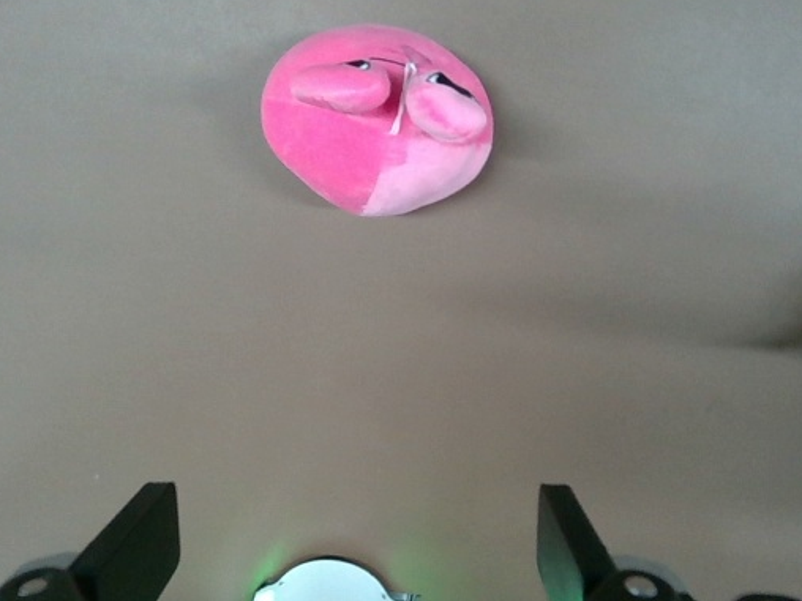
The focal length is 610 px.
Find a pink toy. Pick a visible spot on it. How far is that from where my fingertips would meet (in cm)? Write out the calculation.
Where the fingertips would meet: at (359, 523), depth ≈ 16.4 cm
Pink toy: at (373, 112), depth ≈ 40.8 cm
Ahead = object depth - fingertip depth = 40.8 - 16.4 = 24.4 cm
Right of the fingertips ≈ -0.6 cm
Down from the fingertips ≈ -18.2 cm
Total distance = √(ahead² + right² + down²) = √(24.4² + (-0.6)² + (-18.2)²) = 30.4 cm
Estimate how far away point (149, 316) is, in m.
0.625
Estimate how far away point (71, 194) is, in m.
0.589
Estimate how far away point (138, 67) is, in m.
0.550
